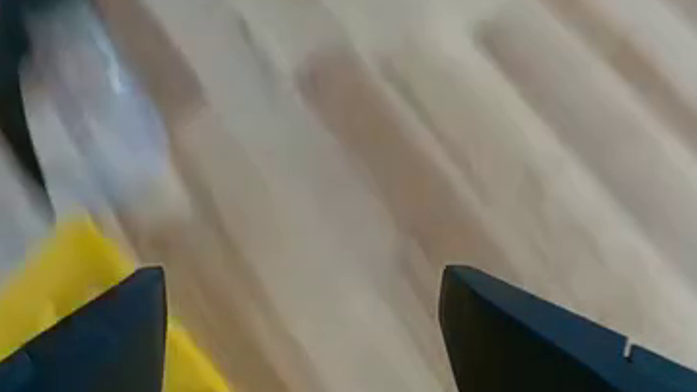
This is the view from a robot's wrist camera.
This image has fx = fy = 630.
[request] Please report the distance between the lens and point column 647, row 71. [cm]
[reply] The camera is 34.3 cm from point column 647, row 71.
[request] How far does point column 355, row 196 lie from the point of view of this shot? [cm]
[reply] I'd say 34.8 cm.
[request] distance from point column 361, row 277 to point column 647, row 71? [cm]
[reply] approx 17.9 cm
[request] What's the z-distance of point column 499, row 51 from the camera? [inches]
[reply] Somewhere near 14.0 in.
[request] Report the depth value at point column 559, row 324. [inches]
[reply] Roughly 3.4 in.
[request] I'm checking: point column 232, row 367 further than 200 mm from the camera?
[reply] yes
